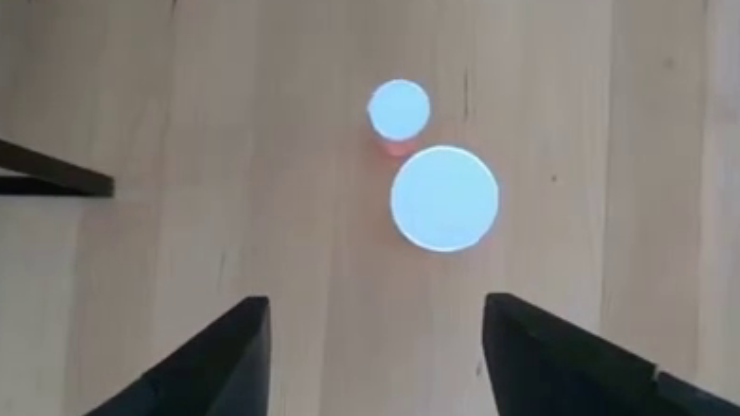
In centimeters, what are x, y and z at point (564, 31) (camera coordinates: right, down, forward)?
(10.5, -9.6, 34.1)

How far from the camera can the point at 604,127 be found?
33.6 cm

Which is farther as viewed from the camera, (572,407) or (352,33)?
(352,33)

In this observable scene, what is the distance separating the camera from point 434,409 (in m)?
0.32

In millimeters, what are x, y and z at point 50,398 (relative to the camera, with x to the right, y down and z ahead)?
(-178, 106, 324)

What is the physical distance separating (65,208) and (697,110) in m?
0.35

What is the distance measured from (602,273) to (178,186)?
233 millimetres

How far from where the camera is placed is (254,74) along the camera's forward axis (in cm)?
34.1

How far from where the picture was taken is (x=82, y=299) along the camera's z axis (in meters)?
0.33

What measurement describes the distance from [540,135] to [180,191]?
0.20 m

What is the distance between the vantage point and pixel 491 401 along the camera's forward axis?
0.32 metres

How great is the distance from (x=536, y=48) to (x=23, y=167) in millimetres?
263

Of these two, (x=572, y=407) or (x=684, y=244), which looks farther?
(x=684, y=244)

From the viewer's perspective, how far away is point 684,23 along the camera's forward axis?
340 mm

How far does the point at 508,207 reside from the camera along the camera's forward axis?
0.33m

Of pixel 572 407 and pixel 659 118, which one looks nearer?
pixel 572 407

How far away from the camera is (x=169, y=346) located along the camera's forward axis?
327 millimetres

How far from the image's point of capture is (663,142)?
335mm

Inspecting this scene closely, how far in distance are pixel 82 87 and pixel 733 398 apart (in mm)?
388

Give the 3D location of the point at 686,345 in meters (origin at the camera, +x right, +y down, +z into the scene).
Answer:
(0.162, 0.071, 0.325)

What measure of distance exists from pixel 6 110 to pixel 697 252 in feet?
1.27
